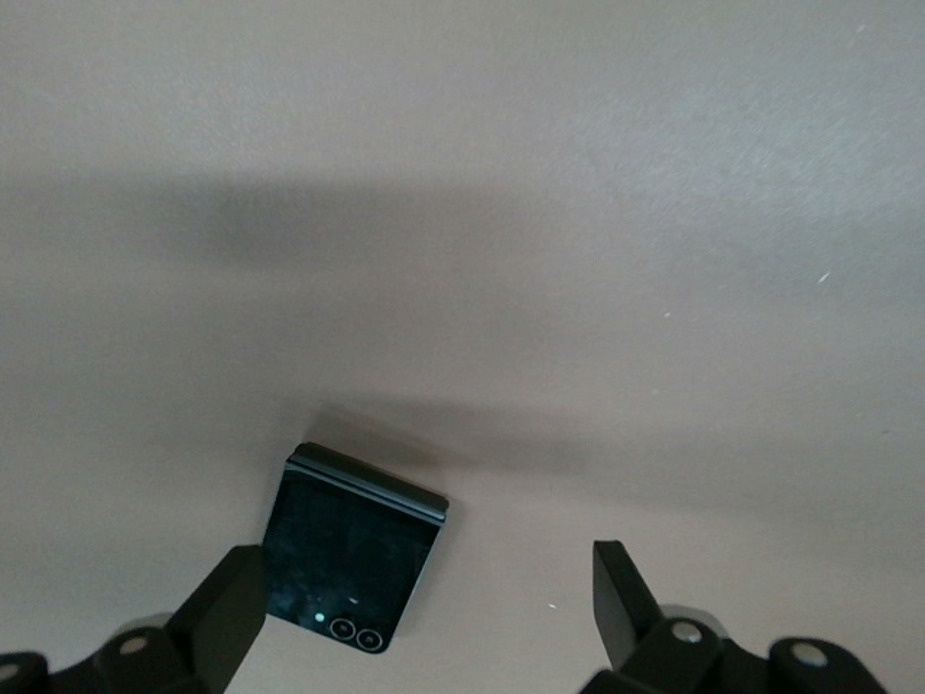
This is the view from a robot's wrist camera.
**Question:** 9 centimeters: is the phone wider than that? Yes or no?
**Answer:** No.

